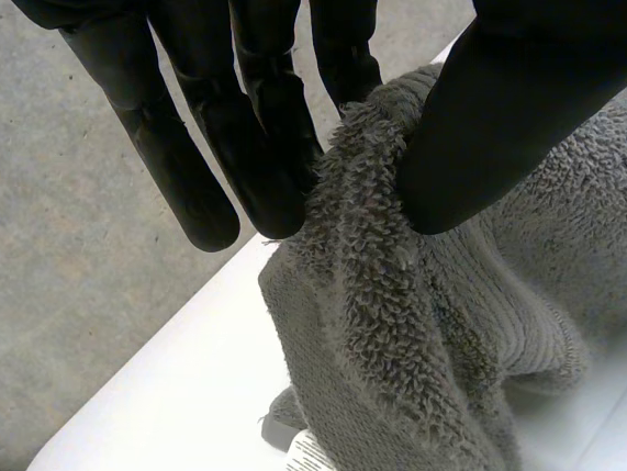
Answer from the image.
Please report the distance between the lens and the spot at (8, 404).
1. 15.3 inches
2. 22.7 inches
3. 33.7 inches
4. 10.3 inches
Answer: 2.
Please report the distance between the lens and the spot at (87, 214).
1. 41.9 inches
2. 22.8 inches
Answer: 2.
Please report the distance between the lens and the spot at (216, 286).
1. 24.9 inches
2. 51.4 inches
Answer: 1.
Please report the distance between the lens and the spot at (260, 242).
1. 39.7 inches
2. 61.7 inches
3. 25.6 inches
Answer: 3.
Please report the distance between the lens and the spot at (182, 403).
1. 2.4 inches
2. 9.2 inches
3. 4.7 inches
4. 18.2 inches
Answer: 4.
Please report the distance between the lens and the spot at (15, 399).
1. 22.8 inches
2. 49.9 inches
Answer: 1.
